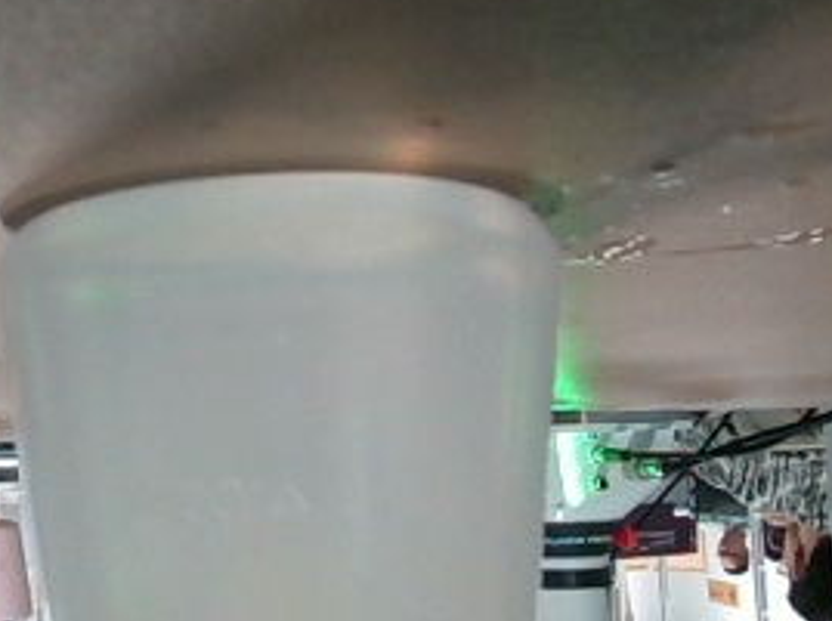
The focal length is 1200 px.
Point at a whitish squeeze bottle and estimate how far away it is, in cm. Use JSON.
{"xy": [286, 545], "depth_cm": 12.3}
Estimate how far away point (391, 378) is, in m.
0.124
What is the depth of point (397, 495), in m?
0.125
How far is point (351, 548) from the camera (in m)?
0.124
